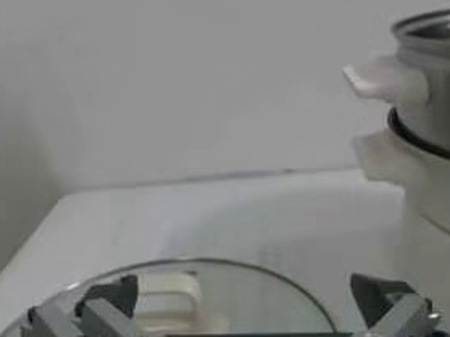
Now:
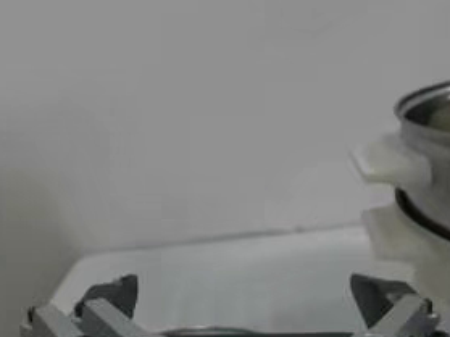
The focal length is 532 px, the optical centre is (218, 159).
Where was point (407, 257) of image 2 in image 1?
[396, 177]
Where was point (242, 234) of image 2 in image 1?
[229, 176]
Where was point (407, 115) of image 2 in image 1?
[404, 35]
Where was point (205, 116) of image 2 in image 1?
[195, 53]
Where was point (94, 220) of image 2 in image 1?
[78, 158]
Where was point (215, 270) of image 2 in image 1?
[200, 208]
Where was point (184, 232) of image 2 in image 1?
[170, 173]
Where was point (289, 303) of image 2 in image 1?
[274, 240]
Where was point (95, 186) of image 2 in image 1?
[80, 123]
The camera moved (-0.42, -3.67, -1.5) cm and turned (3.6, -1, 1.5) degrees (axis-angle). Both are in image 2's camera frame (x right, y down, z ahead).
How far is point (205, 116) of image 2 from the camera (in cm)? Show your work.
In image 1: (195, 53)
Lens distortion: small
Without the rotation = (195, 53) rotated by (-3.6, 1, -1.5) degrees = (202, 88)
Disparity in y = 88 − 116 = -28 px
Pixels from centre = 88 − 159 = -71 px
Depth = (focal length × move down − pixels from centre × move ahead) ÷ disparity = (532 × (-3.67) − (-71) × (-1.5)) ÷ (-28) = (-1952.44 − 106.5) ÷ (-28) = -2058.94 ÷ (-28) = 73.5 cm
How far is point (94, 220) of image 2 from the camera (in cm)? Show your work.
In image 1: (78, 158)
Lens distortion: small
Without the rotation = (78, 158) rotated by (-3.6, 1, -1.5) degrees = (88, 195)
Disparity in y = 195 − 220 = -25 px
Pixels from centre = 195 − 159 = 36 px
Depth = (focal length × move down − pixels from centre × move ahead) ÷ disparity = (532 × (-3.67) − 36 × (-1.5)) ÷ (-25) = (-1952.44 − (-54)) ÷ (-25) = -1898.44 ÷ (-25) = 75.9 cm
